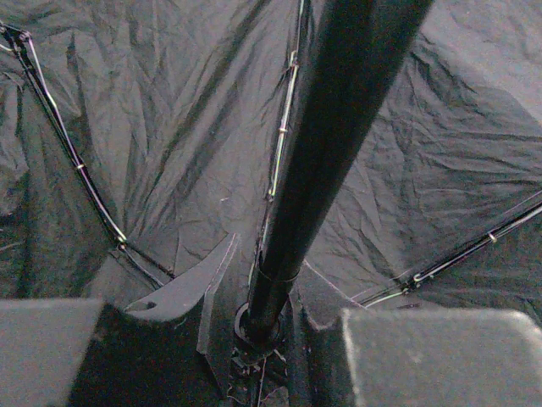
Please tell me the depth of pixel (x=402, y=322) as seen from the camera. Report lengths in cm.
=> about 3.3 centimetres
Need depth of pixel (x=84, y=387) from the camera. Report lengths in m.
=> about 0.029 metres
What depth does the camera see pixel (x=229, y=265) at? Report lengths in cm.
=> about 10.6 centimetres
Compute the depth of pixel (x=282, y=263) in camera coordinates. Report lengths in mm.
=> about 94 millimetres
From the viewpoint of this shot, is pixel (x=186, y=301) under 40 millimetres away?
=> no
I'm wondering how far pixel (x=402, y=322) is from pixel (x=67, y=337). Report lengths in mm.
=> about 33 millimetres
